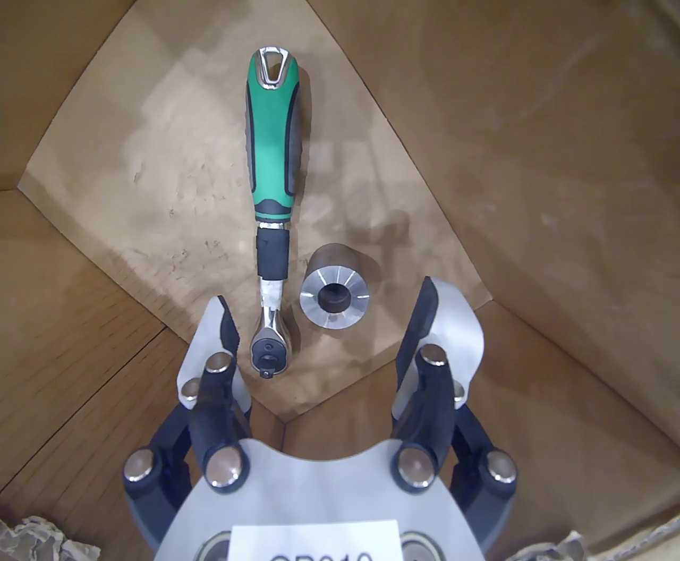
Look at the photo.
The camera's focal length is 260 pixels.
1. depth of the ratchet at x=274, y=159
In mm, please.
Looks like 134 mm.
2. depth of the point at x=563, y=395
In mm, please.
Looks like 126 mm.
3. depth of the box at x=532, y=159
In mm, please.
Looks like 74 mm.
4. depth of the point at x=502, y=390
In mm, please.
Looks like 147 mm.
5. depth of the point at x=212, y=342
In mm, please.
Looks like 97 mm.
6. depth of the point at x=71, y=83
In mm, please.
Looks like 130 mm.
